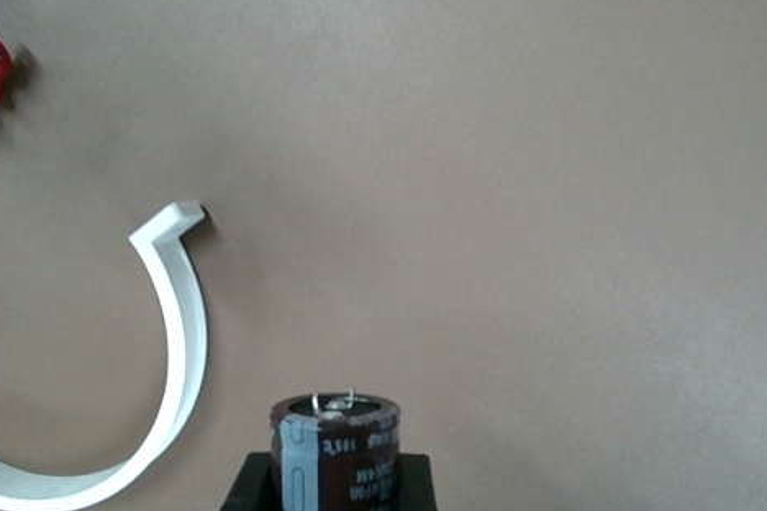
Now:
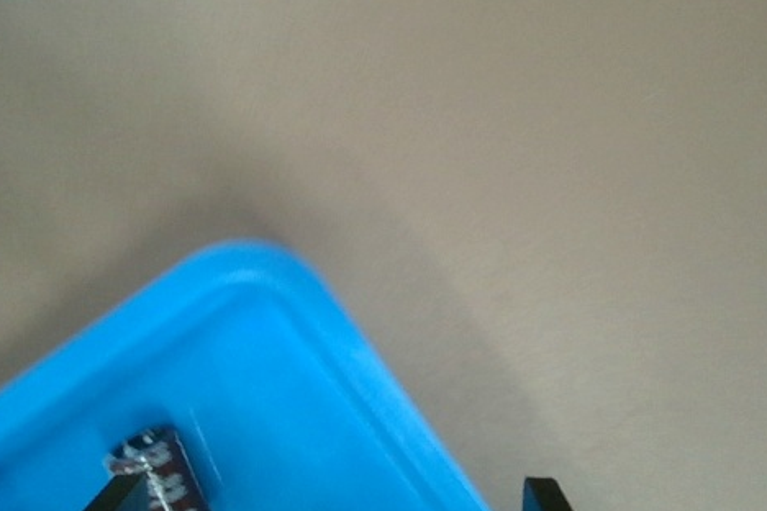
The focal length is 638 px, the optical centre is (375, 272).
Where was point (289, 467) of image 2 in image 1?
out of view
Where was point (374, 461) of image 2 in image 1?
out of view
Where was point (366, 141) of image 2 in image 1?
[664, 486]
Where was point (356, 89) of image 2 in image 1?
[652, 440]
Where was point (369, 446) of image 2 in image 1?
out of view
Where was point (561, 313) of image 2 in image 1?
out of view
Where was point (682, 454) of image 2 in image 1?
out of view
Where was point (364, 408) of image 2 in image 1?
out of view
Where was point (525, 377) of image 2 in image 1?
out of view
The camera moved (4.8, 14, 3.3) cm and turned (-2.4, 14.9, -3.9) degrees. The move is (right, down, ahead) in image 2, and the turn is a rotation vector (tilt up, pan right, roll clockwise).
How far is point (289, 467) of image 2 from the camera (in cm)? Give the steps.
Same point in image 1: out of view, so can't triangulate
Estimated depth ≈ 28.3 cm
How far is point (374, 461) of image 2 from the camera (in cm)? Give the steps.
Same point in image 1: out of view, so can't triangulate
Estimated depth ≈ 28.8 cm
